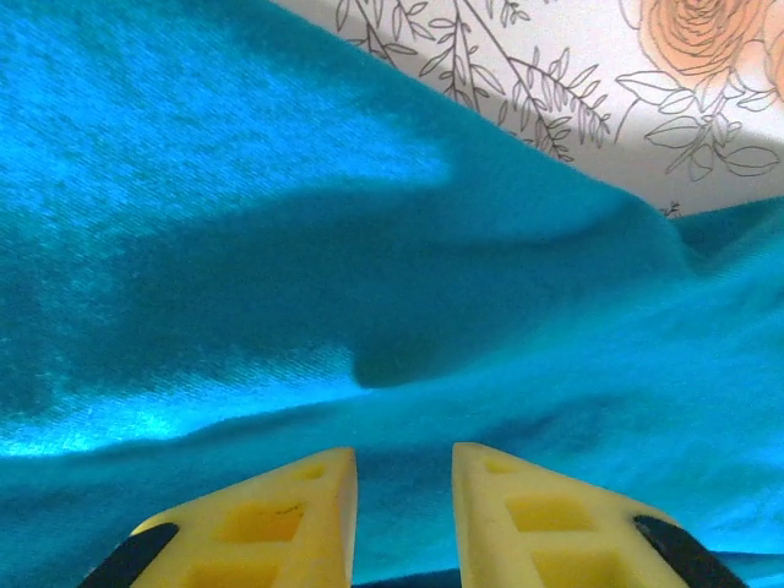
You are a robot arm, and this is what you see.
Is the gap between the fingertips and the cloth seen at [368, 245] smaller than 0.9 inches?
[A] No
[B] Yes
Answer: [A] No
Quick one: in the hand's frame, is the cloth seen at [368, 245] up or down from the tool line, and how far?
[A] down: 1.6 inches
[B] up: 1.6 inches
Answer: [B] up: 1.6 inches
